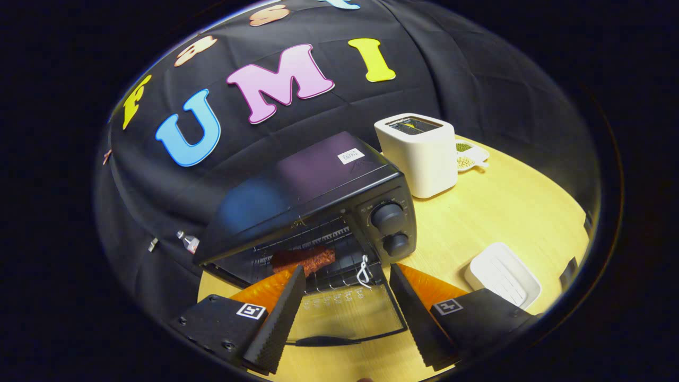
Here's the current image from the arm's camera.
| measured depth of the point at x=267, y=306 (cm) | 7.4 |
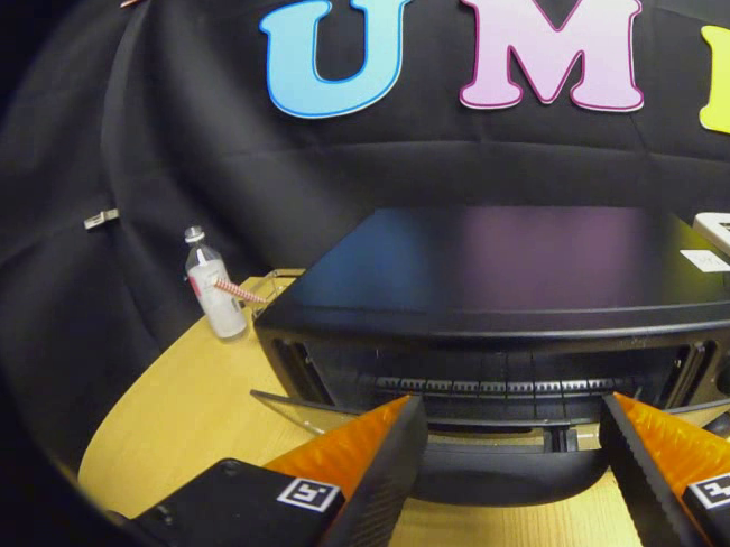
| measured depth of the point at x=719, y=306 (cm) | 12.7 |
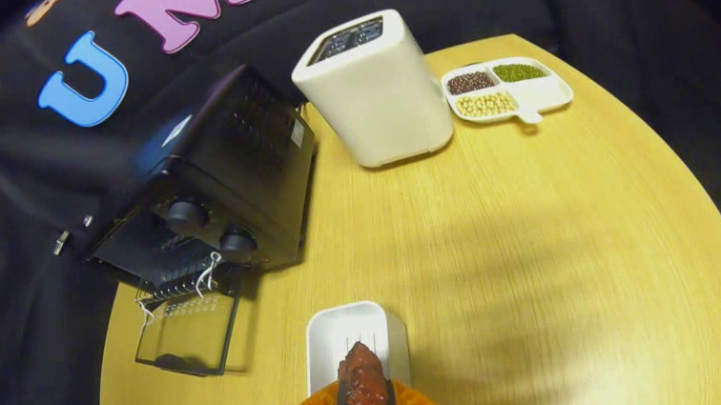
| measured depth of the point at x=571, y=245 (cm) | 19.5 |
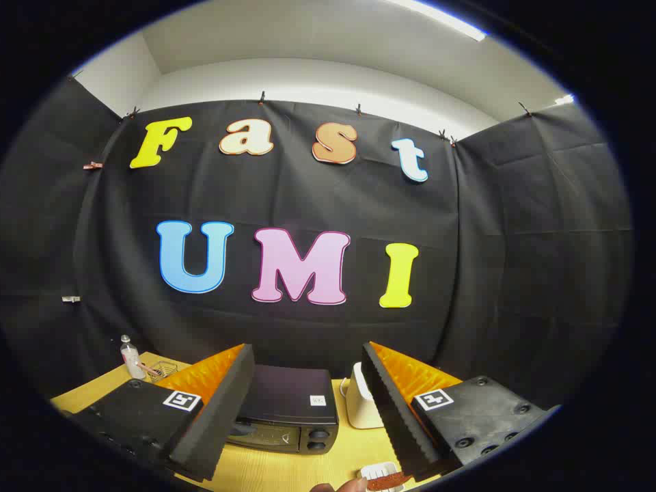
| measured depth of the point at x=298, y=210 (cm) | 83.4 |
